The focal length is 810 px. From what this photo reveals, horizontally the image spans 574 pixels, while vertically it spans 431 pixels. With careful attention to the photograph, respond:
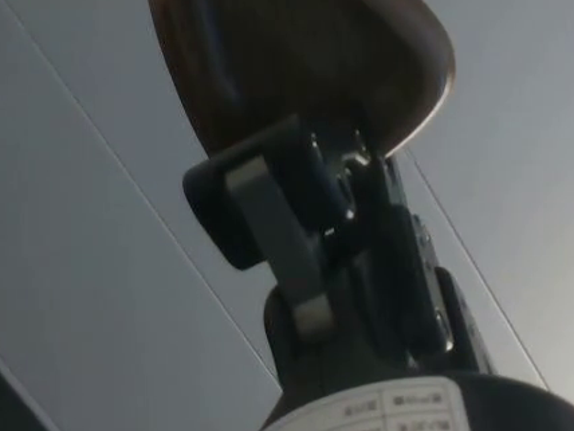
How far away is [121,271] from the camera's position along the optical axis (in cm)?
145.7

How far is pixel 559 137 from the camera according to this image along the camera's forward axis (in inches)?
52.03

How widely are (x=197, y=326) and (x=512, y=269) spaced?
1.854ft

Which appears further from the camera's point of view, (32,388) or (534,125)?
(32,388)

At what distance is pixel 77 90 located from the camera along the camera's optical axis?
1.331m

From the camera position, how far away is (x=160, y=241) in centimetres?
142.8

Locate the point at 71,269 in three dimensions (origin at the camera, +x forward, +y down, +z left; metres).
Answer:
(1.461, 0.097, 0.390)

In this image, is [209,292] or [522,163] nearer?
[522,163]

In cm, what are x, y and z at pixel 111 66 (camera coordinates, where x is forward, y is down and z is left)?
(131.2, -23.8, 28.1)

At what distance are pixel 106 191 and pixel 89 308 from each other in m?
0.239

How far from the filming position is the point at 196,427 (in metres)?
1.571

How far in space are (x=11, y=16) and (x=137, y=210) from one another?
0.368m

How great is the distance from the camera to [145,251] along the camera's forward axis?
143.8 centimetres

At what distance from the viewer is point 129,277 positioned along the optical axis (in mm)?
1461

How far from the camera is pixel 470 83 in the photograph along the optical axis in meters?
1.301

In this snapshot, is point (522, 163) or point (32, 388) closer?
point (522, 163)

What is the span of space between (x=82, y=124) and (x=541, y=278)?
2.682ft
